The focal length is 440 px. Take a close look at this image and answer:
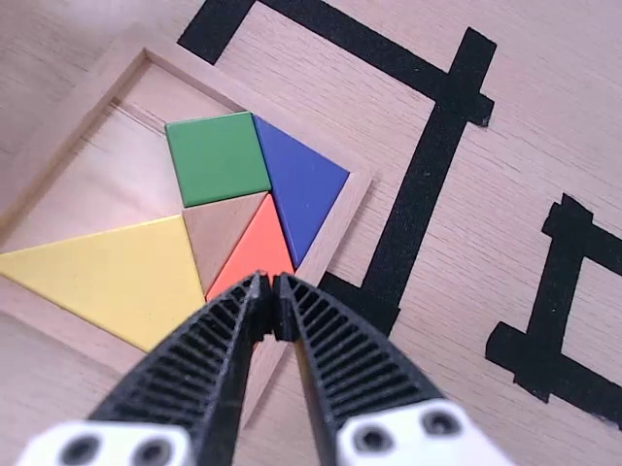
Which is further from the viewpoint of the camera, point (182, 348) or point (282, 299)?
point (282, 299)

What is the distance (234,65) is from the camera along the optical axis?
0.199 meters

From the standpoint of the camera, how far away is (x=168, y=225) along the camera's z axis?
6.59 inches

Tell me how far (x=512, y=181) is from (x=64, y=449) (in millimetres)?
211

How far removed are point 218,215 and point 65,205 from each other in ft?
0.186

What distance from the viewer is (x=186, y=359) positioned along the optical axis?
0.097 metres

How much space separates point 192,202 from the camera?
0.564 feet

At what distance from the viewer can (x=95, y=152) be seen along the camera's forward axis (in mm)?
175

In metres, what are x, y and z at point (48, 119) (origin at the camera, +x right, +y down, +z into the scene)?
(-0.099, -0.042, 0.171)

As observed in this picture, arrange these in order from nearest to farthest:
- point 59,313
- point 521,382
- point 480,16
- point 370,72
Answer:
point 59,313 → point 521,382 → point 370,72 → point 480,16

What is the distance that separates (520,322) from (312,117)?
0.433 ft

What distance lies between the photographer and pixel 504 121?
225 millimetres

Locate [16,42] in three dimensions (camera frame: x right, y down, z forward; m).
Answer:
(-0.118, -0.076, 0.180)

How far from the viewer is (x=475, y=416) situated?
18.4 centimetres

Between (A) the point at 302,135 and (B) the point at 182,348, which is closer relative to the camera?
(B) the point at 182,348

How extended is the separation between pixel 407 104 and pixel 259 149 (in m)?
0.080

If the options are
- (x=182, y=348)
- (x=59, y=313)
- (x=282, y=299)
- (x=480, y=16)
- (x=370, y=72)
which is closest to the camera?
(x=182, y=348)

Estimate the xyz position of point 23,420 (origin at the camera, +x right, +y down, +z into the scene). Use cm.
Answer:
(-9.5, 6.5, 14.8)

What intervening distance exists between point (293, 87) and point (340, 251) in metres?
0.079

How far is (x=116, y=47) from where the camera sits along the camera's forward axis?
18.3 cm

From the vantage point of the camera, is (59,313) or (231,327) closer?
(231,327)

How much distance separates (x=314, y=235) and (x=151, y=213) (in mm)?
65

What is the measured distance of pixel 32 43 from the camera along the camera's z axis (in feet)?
0.596
